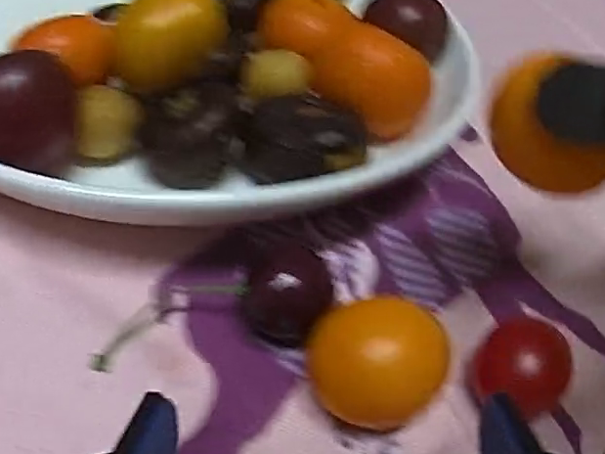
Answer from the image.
Using the red tomato seen at column 524, row 363 as the anchor, which vertical direction in the image is the dark cherry? Answer up or down.
up
Considering only width, is the yellow-orange fruit seen at column 377, row 361 narrow enough to pass between fingers opened to 2.4cm?
no
Toward which side of the frame must the yellow-orange fruit seen at column 377, row 361 be moved to get to the red tomato seen at column 524, row 363? Say left or right.
right
Tell me the move, in the camera's own directions (left/right, up/down, forward/back), that brings the dark cherry seen at column 287, row 293 to where the yellow-orange fruit seen at column 377, row 361 is. (in centimeters)
2.3cm right, 1.6cm down, 1.7cm back
